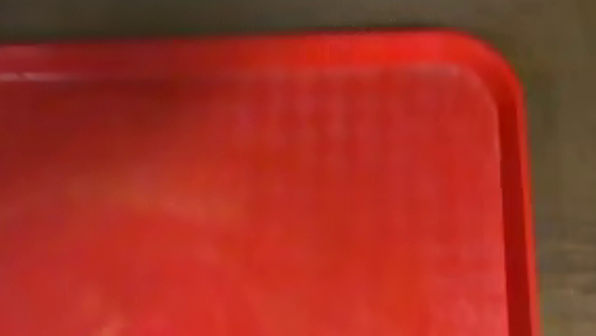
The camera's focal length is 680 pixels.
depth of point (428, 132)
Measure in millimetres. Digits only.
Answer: 390
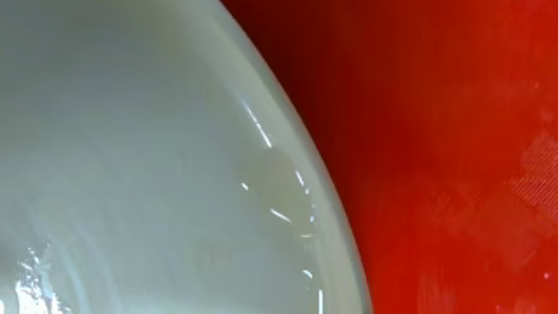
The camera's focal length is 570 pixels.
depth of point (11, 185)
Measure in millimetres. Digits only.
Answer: 114
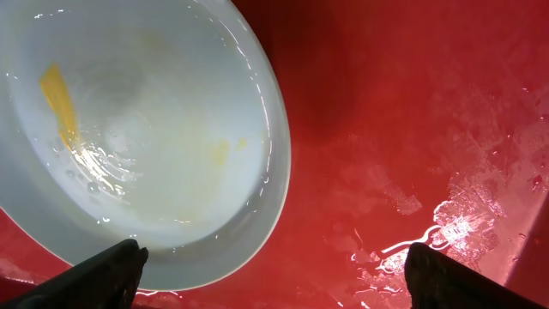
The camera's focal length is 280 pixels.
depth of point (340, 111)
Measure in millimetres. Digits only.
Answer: 134
